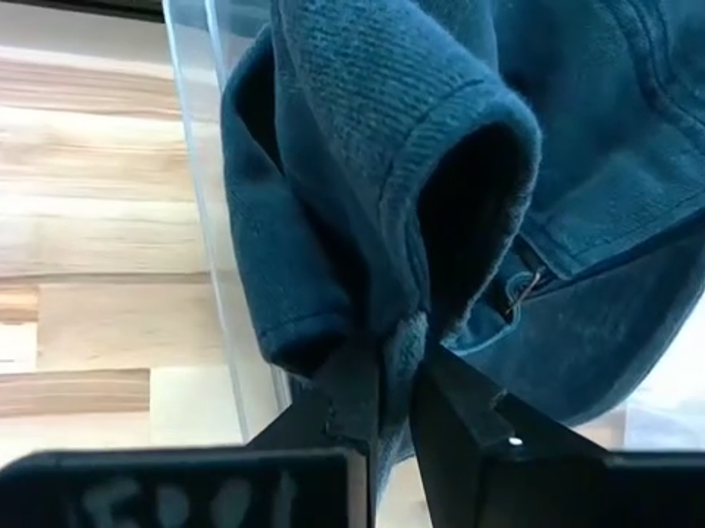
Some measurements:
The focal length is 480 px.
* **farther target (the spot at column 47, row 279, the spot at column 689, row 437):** the spot at column 689, row 437
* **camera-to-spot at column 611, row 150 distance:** 15.4 cm
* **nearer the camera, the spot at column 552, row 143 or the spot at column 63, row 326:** the spot at column 552, row 143
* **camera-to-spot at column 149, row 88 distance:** 26.3 cm
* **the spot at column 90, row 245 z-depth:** 25.0 cm
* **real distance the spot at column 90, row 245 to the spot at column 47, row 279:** 2.7 cm
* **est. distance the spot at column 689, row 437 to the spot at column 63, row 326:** 42.8 cm
